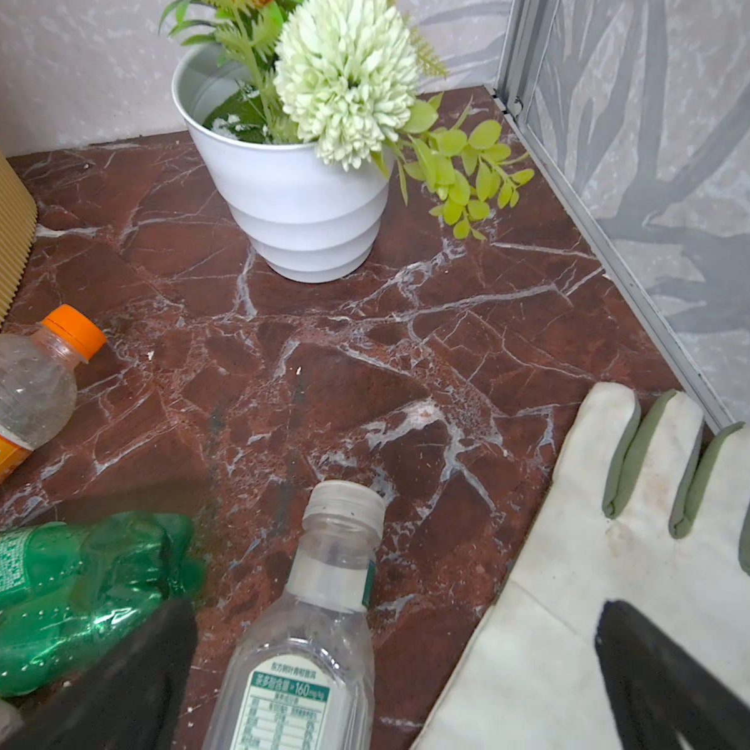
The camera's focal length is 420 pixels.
(1) In a list sorted by decreasing x-coordinate, would an object exactly at the image centre come after or before the crumpled green bottle at x=20, y=604?
Solution: before
(2) Answer true or false: in the wrist camera view, the gripper is to the right of the white work glove at x=650, y=585.
Solution: false
(3) Compared with the white work glove at x=650, y=585, which side edge of the frame is the crumpled green bottle at x=20, y=604 closer to, right or left?
Solution: left
